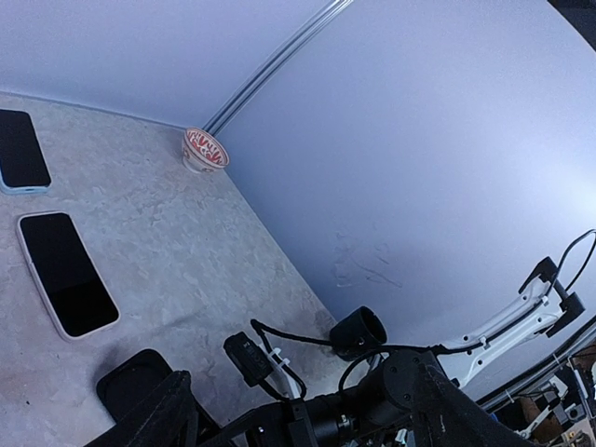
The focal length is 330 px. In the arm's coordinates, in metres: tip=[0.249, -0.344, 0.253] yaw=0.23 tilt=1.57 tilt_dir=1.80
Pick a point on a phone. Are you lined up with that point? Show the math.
Phone: at (81, 307)
Where the gripper would land if it went straight down: below the image
Gap right in the image ≈ -0.078 m
Gap up in the image ≈ 0.145 m
Image right, in the arm's axes = (cos(yaw), sin(yaw)) = (cos(0.23), sin(0.23)) = (0.974, 0.228)
Image up, in the arm's axes = (-sin(yaw), cos(yaw)) = (-0.228, 0.974)
Move = gap right · image right + gap up · image up = -0.078 · (0.974, 0.228) + 0.145 · (-0.228, 0.974) = (-0.109, 0.123) m
New position = tip + move = (0.249, -0.344) + (-0.109, 0.123) = (0.140, -0.221) m
Length of the move = √((-0.109)² + 0.123²) = 0.164 m
Lined up (within 0.02 m)? 0.164 ≥ 0.02, so no
